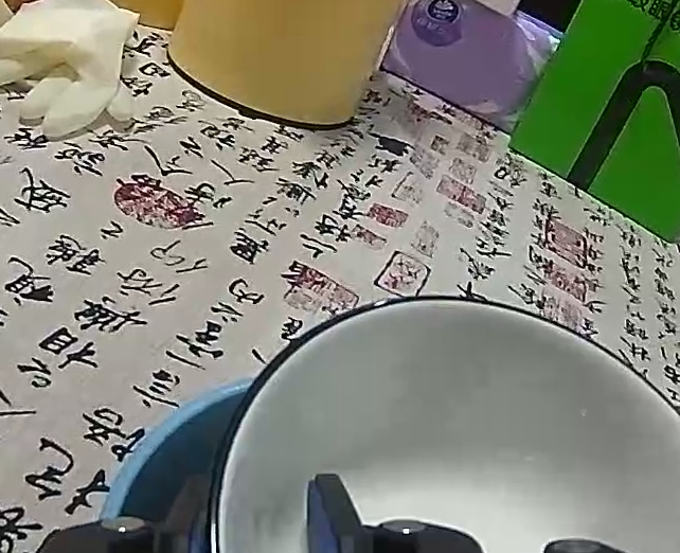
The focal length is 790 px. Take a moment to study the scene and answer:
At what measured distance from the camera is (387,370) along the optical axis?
6.77 inches

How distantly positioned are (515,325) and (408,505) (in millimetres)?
48

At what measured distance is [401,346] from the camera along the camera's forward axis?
0.172 m

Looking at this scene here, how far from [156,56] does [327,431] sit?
0.442m

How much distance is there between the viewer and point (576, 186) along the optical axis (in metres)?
0.684

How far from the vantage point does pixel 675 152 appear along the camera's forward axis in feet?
2.122

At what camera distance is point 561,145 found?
675 mm

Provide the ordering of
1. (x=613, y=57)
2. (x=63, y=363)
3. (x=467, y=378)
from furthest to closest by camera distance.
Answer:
(x=613, y=57) → (x=63, y=363) → (x=467, y=378)

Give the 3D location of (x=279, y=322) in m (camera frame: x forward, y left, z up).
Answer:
(0.353, 0.027, -0.020)

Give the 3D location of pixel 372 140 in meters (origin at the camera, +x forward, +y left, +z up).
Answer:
(0.569, -0.024, 0.098)

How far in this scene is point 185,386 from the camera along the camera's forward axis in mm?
298

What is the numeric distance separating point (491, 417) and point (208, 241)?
227 mm

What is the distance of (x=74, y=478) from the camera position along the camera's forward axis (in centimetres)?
24.2

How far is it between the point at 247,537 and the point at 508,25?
620 millimetres

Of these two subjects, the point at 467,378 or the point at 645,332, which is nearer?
the point at 467,378

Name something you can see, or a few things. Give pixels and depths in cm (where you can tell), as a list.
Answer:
- blue bowl (163, 471)
- white bowl (491, 450): 18.1 cm

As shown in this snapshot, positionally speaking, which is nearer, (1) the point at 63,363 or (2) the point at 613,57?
(1) the point at 63,363

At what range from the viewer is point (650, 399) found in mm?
170
